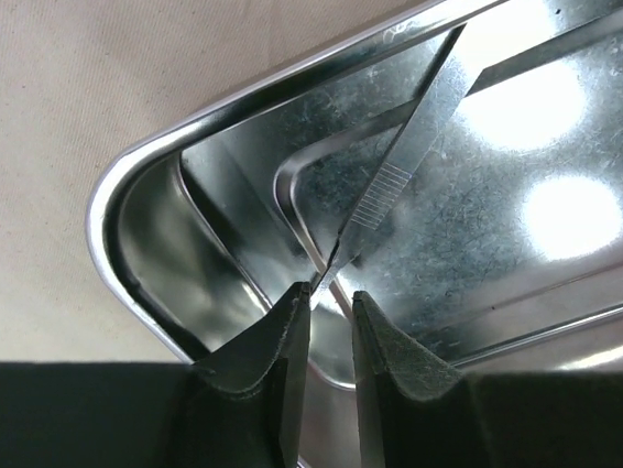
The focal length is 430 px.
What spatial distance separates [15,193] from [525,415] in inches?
6.03

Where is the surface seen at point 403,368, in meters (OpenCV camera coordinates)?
(0.017, 0.025, 0.077)

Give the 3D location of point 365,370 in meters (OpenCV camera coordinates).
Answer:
(0.012, 0.030, 0.092)

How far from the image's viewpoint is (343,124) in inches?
4.97

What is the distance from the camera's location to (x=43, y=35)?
0.112m

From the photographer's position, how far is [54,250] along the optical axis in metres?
0.149

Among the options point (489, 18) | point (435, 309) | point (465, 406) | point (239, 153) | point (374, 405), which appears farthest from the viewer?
point (435, 309)

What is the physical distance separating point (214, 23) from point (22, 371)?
99 millimetres

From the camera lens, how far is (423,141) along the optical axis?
0.417 feet

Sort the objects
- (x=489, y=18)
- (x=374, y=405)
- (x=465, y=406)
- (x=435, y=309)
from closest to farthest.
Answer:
(x=465, y=406) < (x=374, y=405) < (x=489, y=18) < (x=435, y=309)

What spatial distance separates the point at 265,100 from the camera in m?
0.095

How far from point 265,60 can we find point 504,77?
66mm

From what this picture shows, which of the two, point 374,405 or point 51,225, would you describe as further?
point 51,225

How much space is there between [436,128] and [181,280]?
3.44 inches

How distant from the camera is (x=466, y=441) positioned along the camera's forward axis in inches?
1.43

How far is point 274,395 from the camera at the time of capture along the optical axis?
73mm

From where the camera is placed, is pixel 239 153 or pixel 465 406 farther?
pixel 239 153

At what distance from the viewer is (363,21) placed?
0.362ft

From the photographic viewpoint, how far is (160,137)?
3.63 inches

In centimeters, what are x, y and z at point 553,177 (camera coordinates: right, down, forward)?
(7.7, -1.8, 13.3)

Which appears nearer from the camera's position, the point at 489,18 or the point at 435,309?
the point at 489,18

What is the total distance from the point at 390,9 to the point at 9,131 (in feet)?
0.363

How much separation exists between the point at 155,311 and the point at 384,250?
0.076 m
